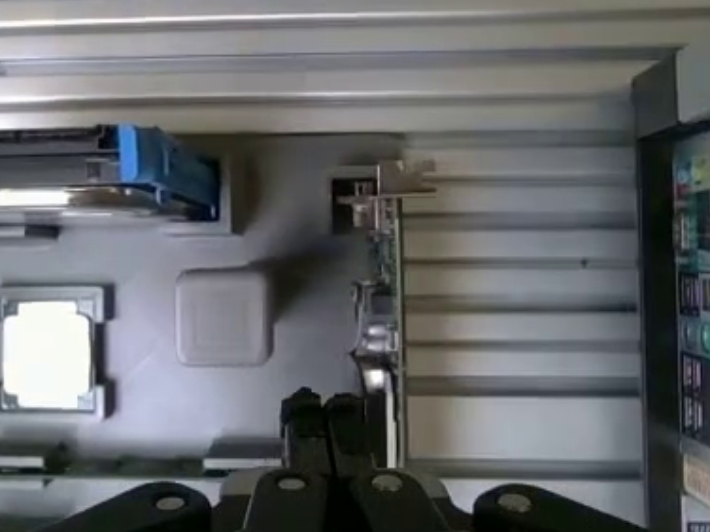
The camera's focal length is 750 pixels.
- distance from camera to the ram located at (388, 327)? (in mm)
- Measured from the camera, the ram located at (388, 327) is 283 mm away.
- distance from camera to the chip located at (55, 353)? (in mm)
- Measured from the camera, the chip located at (55, 353) is 337 mm away.
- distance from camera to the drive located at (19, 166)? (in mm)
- Measured from the camera, the drive located at (19, 166) is 203 mm away.
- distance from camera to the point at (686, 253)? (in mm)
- Measured from the camera, the point at (686, 253) is 337 mm away.
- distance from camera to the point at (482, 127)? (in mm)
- Measured from the camera, the point at (482, 127) is 362 mm away.
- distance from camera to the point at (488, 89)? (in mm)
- Measured from the camera, the point at (488, 89) is 362 mm away.
